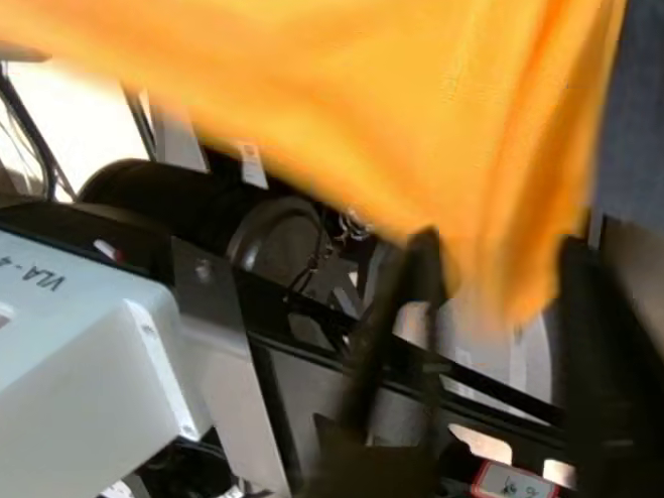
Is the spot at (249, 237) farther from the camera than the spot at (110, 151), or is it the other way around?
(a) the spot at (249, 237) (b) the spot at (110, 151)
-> b
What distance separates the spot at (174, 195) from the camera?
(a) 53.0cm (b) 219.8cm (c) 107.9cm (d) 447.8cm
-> a
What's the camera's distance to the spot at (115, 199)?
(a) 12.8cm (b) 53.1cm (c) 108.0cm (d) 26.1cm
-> b
